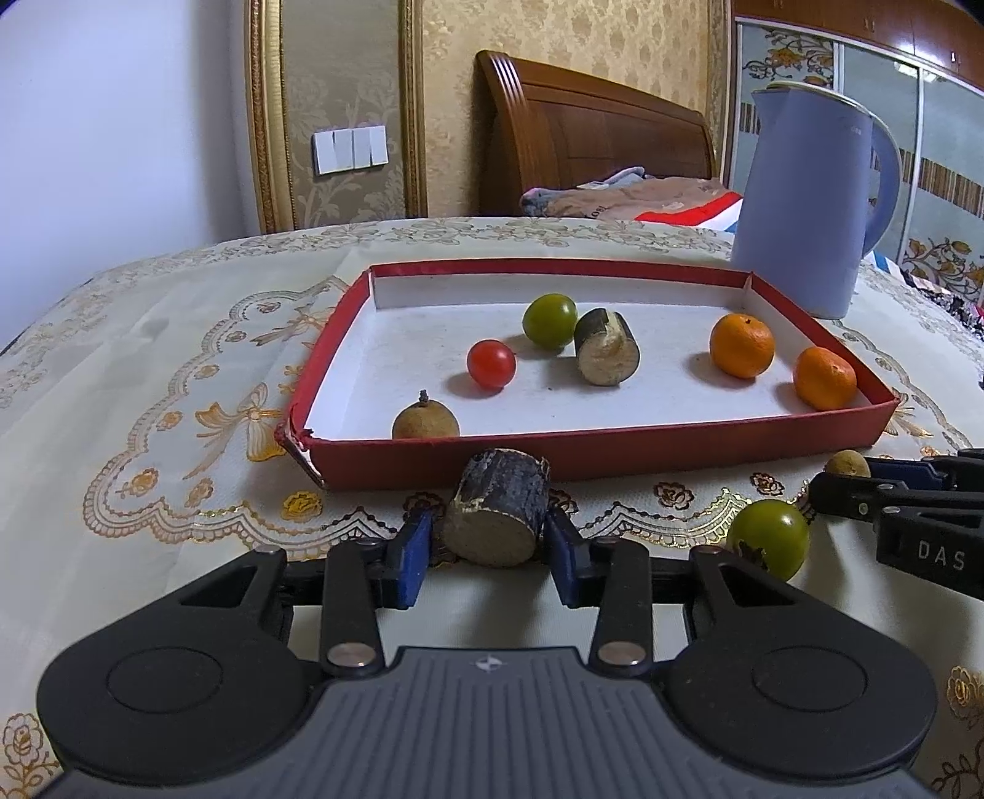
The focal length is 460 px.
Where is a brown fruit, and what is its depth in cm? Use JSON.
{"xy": [422, 420], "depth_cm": 18.9}
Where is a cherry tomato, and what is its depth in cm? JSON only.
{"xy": [490, 359], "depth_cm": 24.1}
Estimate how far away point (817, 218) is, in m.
0.33
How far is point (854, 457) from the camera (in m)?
0.17
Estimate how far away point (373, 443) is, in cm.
16.4
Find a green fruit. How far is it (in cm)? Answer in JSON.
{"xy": [770, 533], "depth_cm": 13.5}
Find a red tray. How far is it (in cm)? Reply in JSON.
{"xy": [401, 331], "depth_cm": 30.4}
